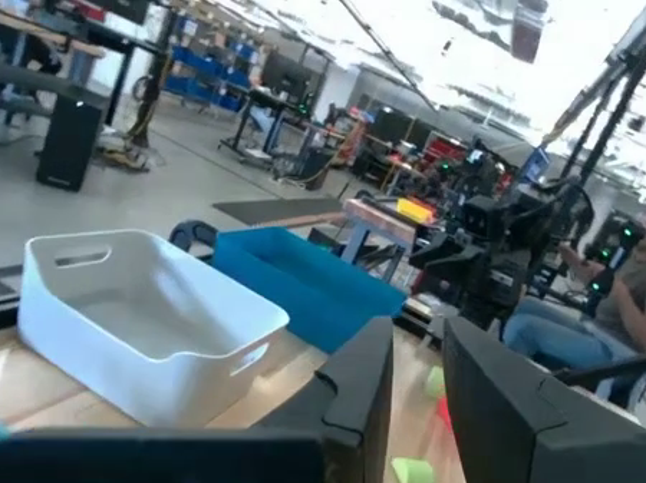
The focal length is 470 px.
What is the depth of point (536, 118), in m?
4.52
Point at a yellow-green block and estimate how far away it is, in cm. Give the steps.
Location: (415, 476)
Edges: (396, 477), (434, 477)
Size in pixels = 434 - 396 = 38 px
Physical size ≈ 3.4 cm
Depth = focal length * physical size / size in pixels = 470 * 3.4 / 38 = 42.1 cm
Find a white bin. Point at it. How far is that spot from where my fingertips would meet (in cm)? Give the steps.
Where the fingertips would meet: at (425, 340), depth ≈ 11.0 cm
White bin: at (157, 331), depth ≈ 46.2 cm
Forward = object depth - fingertip depth = 46.2 - 11.0 = 35.2 cm
Right of the fingertips ≈ -23.4 cm
Down from the fingertips ≈ 5.3 cm
Distance = sqrt(forward^2 + right^2 + down^2) = sqrt(35.2^2 + (-23.4)^2 + 5.3^2) = 42.6 cm
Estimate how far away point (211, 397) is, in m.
0.36
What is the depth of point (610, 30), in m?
3.46
